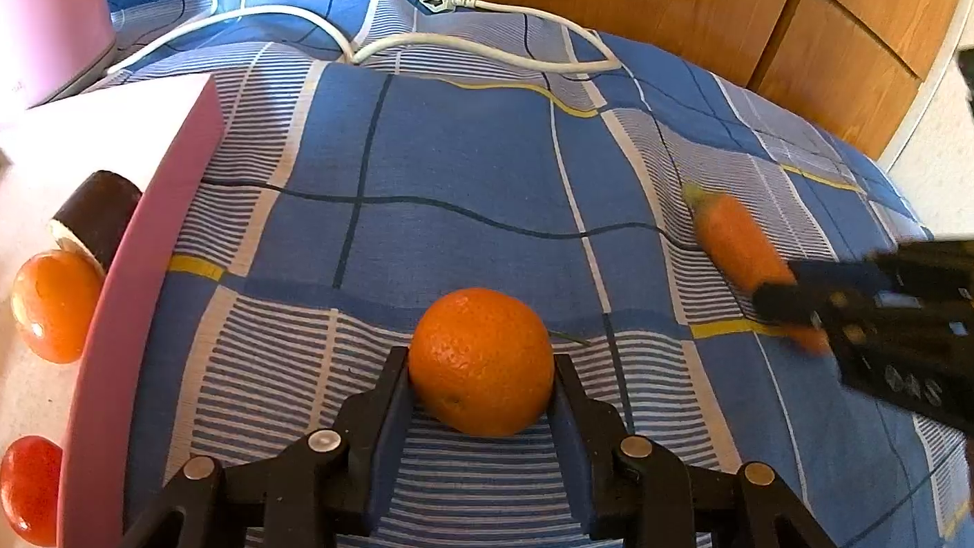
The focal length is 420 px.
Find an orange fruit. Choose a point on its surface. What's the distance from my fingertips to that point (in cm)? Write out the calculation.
Where the fingertips would meet: pixel (475, 360), depth ≈ 13.1 cm
Orange fruit: pixel (479, 354), depth ≈ 9.4 cm
Forward = object depth - fingertip depth = 9.4 - 13.1 = -3.7 cm
Right of the fingertips ≈ 0.1 cm
Down from the fingertips ≈ -1.1 cm
Straight-line distance = √(forward² + right² + down²) = √((-3.7)² + 0.1² + (-1.1)²) = 3.9 cm
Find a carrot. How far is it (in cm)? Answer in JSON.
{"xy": [728, 233], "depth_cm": 17.1}
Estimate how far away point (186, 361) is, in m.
0.102
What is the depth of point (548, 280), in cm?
15.5
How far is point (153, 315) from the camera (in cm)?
10.5
